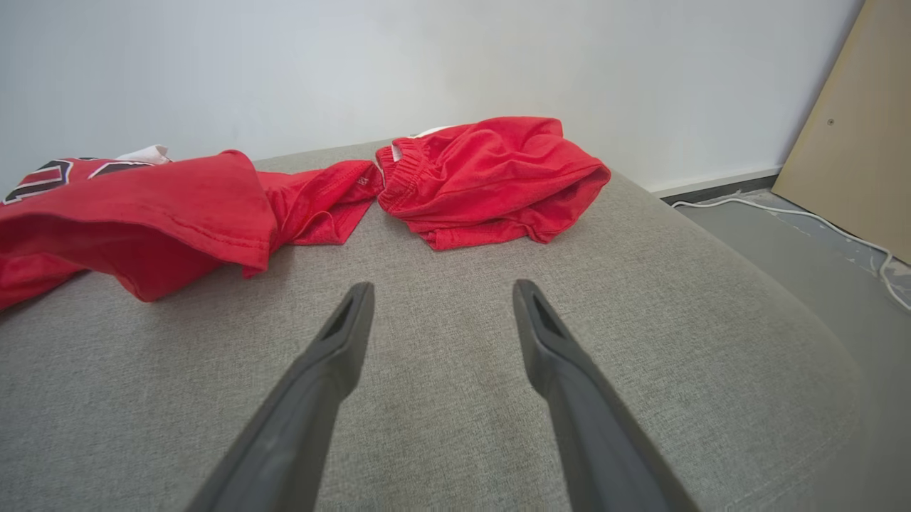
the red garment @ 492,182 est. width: 15 centimeters
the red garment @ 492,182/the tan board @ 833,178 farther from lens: The tan board
